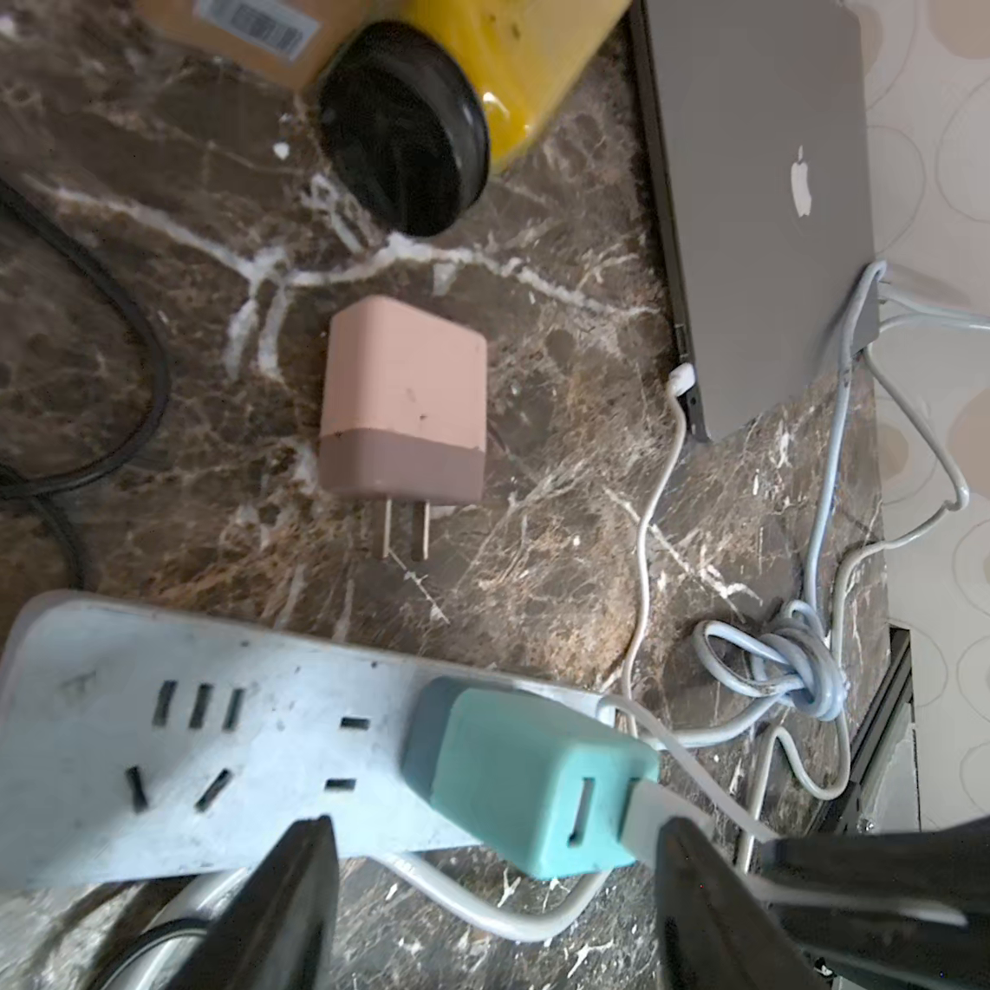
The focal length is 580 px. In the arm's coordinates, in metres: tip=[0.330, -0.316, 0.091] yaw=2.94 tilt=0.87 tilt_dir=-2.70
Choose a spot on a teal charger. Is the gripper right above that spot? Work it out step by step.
Teal charger: at (524, 771)
Where the gripper would land: (340, 761)
Error right in the picture ≈ 0.020 m
Error up in the picture ≈ 0.004 m
Picture right, in the arm's axes = (cos(yaw), sin(yaw)) = (cos(2.94), sin(2.94)) = (-0.980, 0.200)
Picture up, in the arm's axes = (-sin(yaw), cos(yaw)) = (-0.200, -0.980)
Move = error right × picture right + error up × picture up = 0.020 × (-0.980, 0.200) + 0.004 × (-0.200, -0.980) = (-0.020, 0.000) m
Goal = tip + move = (0.330, -0.316) + (-0.020, 0.000) = (0.310, -0.316) m
Length of the move = √((-0.020)² + 0.000²) = 0.02000 m
Lined up (within 0.02 m)? 0.02000 ≥ 0.02, so no
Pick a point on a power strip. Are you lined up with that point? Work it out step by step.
Power strip: at (171, 731)
Where the gripper would land: (340, 761)
Error right in the picture ≈ -0.035 m
Error up in the picture ≈ 0.014 m
Picture right, in the arm's axes = (cos(yaw), sin(yaw)) = (cos(2.94), sin(2.94)) = (-0.980, 0.200)
Picture up, in the arm's axes = (-sin(yaw), cos(yaw)) = (-0.200, -0.980)
Move = error right × picture right + error up × picture up = -0.035 × (-0.980, 0.200) + 0.014 × (-0.200, -0.980) = (0.032, -0.021) m
Goal = tip + move = (0.330, -0.316) + (0.032, -0.021) = (0.362, -0.337) m
Length of the move = √(0.032² + (-0.021)²) = 0.038 m
Lined up (within 0.02 m)? 0.038 ≥ 0.02, so no
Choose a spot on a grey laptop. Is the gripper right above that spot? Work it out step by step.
Grey laptop: at (749, 70)
Where the gripper would land: (340, 761)
Error right in the picture ≈ 0.243 m
Error up in the picture ≈ 0.271 m
Picture right, in the arm's axes = (cos(yaw), sin(yaw)) = (cos(2.94), sin(2.94)) = (-0.980, 0.200)
Picture up, in the arm's axes = (-sin(yaw), cos(yaw)) = (-0.200, -0.980)
Move = error right × picture right + error up × picture up = 0.243 × (-0.980, 0.200) + 0.271 × (-0.200, -0.980) = (-0.292, -0.217) m
Goal = tip + move = (0.330, -0.316) + (-0.292, -0.217) = (0.038, -0.533) m
Length of the move = √((-0.292)² + (-0.217)²) = 0.364 m
Lined up (within 0.02 m)? 0.364 ≥ 0.02, so no
